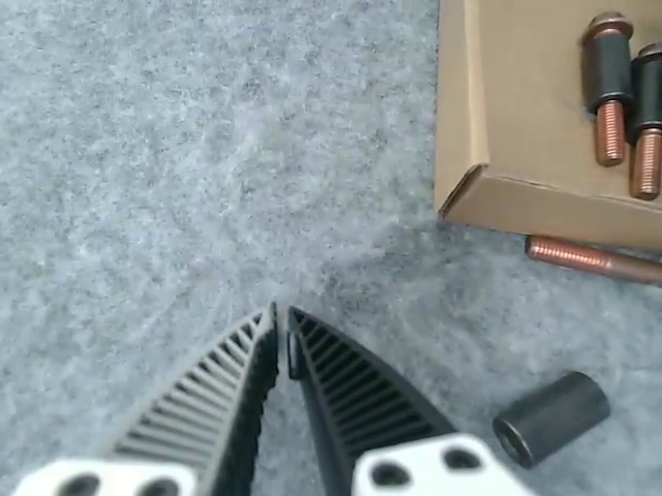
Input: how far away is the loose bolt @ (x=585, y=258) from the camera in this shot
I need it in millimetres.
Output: 172 millimetres
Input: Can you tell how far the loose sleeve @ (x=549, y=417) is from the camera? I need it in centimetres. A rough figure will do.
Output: 14 centimetres
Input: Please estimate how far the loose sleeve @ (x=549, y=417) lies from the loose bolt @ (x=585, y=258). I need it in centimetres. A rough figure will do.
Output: 6 centimetres
